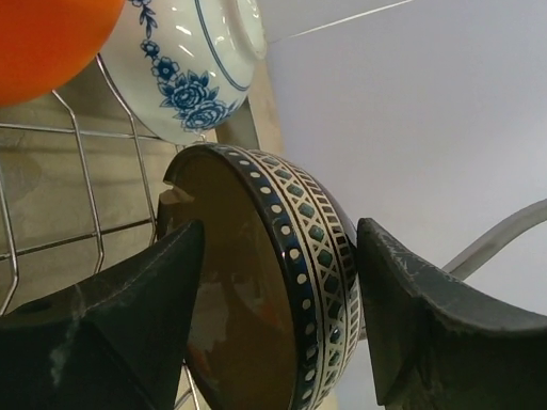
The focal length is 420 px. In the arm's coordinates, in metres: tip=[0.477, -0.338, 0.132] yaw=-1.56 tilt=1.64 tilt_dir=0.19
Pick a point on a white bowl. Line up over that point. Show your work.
White bowl: pixel (184, 47)
Spot straight below the gripper: (19, 293)
Error right in the picture ≈ -0.048 m, after correcting for the viewing angle (in raw pixels, the point is right of the landing spot)
Error up in the picture ≈ 0.079 m
Picture right, in the arm's axes = (cos(yaw), sin(yaw)) = (cos(-1.56), sin(-1.56)) = (0.011, -1.000)
Picture up, in the arm's axes = (-sin(yaw), cos(yaw)) = (1.000, 0.011)
Move = error right × picture right + error up × picture up = -0.048 × (0.011, -1.000) + 0.079 × (1.000, 0.011) = (0.078, 0.049) m
New position = tip + move = (0.477, -0.338) + (0.078, 0.049) = (0.555, -0.289) m
Length of the move = √(0.078² + 0.049²) = 0.092 m
Lined up before moving (within 0.02 m)? 0.092 ≥ 0.02, so no
